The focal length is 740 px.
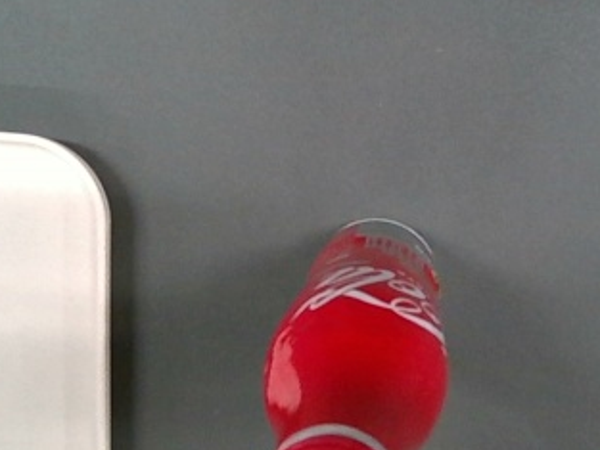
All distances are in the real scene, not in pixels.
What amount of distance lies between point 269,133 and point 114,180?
68 mm

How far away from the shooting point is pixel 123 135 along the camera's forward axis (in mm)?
309

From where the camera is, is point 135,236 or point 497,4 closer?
point 497,4

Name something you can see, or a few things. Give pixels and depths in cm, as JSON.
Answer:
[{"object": "bottle", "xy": [357, 362], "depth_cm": 18.7}]

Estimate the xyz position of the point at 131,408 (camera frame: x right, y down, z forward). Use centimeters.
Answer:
(-7.3, 8.1, 33.2)

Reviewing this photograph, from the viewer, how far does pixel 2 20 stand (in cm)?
30.7

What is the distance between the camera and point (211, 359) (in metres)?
0.323

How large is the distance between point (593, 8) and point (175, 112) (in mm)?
171

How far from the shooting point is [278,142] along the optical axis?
30.2cm

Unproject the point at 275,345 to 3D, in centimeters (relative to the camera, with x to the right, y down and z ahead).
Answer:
(-0.7, 3.4, 21.2)

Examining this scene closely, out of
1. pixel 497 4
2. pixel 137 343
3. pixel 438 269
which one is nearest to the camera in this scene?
pixel 497 4

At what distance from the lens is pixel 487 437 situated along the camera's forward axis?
1.032 ft

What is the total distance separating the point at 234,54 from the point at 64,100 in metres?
0.072

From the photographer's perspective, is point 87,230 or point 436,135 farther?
point 87,230

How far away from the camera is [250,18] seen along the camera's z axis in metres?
0.295

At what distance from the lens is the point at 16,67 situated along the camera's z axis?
310 millimetres

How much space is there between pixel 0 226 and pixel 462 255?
192 mm

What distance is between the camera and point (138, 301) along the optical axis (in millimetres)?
322
